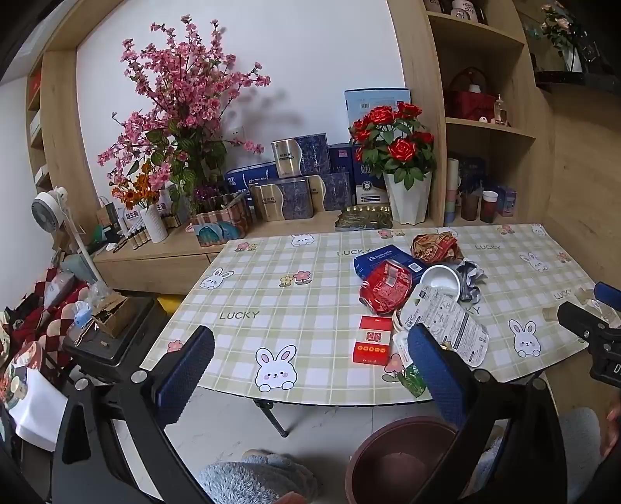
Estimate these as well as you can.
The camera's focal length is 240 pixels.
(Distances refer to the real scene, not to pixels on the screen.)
Straight-line distance, point column 337, row 166 to point column 498, row 313? -> Straight line: 79.6 cm.
Point column 498, row 313 — depth? -> Point column 498, row 313 sits about 36.5 cm away.
From the camera, how far is point column 213, row 241? -> Its depth is about 89.4 cm.
Depth estimate for point column 271, row 209, please. -> Somewhere near 98.0 cm.
From the camera, how far is point column 311, row 83? -> Maybe 83.7 cm.
